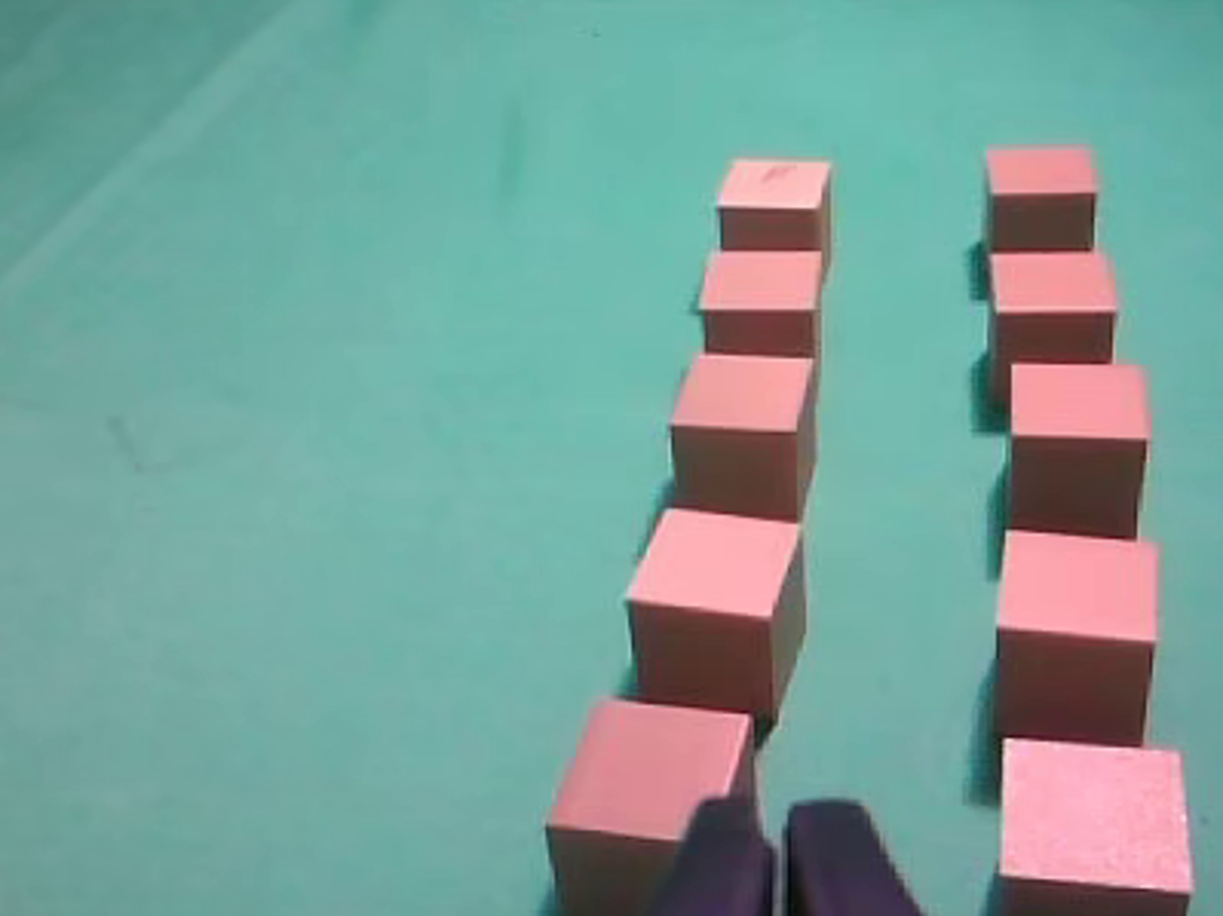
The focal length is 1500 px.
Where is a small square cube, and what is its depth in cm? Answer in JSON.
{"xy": [1074, 412], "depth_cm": 34.5}
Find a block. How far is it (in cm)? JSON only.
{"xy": [721, 580], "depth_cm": 30.3}
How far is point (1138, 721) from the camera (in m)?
0.293
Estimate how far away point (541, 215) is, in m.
0.491
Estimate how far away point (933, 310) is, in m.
0.436
